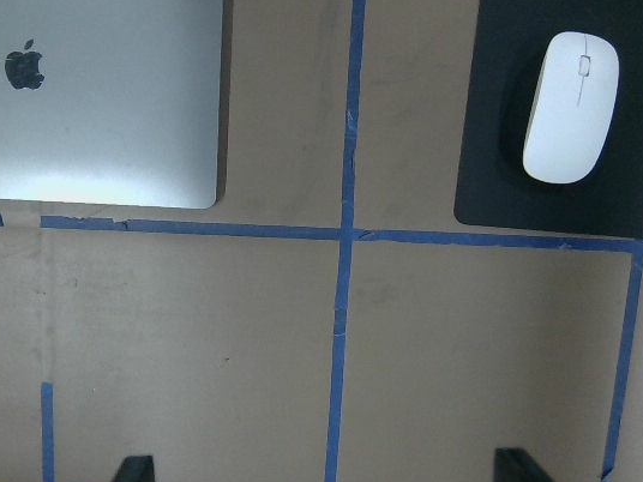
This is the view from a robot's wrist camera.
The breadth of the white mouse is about 5.9 centimetres.
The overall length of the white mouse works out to 11.1 centimetres.
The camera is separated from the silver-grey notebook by 43.4 centimetres.
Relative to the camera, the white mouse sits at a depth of 41.3 centimetres.
